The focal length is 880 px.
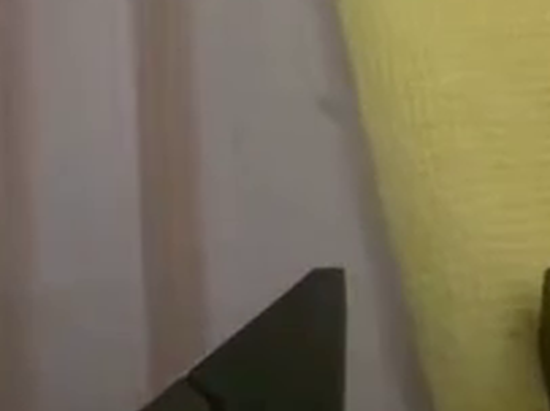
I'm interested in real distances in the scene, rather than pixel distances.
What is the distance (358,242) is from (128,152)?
37mm

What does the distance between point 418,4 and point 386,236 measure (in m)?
0.035

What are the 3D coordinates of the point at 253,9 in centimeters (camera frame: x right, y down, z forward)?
(-0.3, -3.0, 13.5)

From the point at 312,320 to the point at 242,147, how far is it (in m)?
0.047

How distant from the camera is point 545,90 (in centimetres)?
12.4

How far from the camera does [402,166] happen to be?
0.409ft

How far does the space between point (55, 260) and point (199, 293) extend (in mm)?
22

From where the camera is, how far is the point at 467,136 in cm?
12.4

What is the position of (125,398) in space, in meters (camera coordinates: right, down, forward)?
(-0.020, 0.027, 0.126)

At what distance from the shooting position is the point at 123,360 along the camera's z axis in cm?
12.7

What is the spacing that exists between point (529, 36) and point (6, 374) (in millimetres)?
89

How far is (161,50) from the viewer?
136 millimetres

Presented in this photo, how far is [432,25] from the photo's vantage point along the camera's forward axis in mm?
129

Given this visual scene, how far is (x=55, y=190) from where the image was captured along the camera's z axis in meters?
0.133

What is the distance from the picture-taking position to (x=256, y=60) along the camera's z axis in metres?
0.133

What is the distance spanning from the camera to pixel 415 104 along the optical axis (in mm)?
126

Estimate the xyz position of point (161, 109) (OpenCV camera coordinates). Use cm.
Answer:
(-1.7, -1.5, 13.4)
